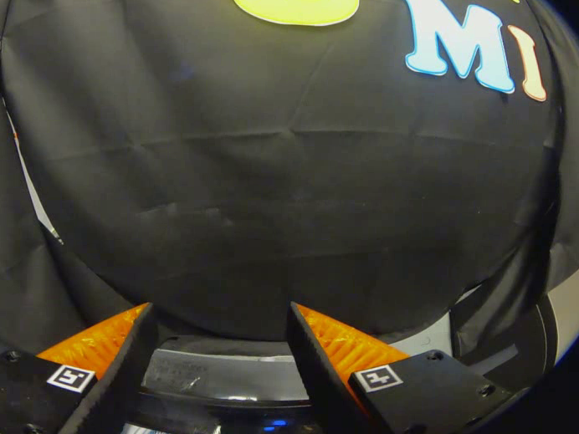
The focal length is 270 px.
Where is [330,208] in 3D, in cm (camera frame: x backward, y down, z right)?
(-64.3, -2.2, 9.7)

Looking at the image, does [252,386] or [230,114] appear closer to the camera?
[252,386]

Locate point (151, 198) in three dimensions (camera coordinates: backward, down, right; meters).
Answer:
(-0.517, -0.043, -0.284)

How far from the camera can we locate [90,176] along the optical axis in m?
0.432

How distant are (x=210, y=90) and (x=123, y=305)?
66.5 cm

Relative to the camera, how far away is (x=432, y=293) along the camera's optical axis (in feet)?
2.858

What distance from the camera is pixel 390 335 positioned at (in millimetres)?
955

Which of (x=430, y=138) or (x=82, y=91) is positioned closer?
(x=82, y=91)

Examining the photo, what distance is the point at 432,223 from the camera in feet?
2.342

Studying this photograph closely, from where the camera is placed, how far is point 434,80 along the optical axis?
51.5 centimetres

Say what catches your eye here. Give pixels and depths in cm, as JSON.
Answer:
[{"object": "open washer", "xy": [221, 385], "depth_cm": 25.4}, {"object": "black cloth wall", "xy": [221, 168], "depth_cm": 54.0}]

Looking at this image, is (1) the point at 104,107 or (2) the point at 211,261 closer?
(1) the point at 104,107

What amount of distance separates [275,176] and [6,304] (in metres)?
0.696

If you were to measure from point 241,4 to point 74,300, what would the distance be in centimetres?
86.7

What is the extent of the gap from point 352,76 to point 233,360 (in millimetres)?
614

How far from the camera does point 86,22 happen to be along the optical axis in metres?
0.269

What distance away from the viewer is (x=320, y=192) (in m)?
0.620

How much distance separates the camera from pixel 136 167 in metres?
0.474
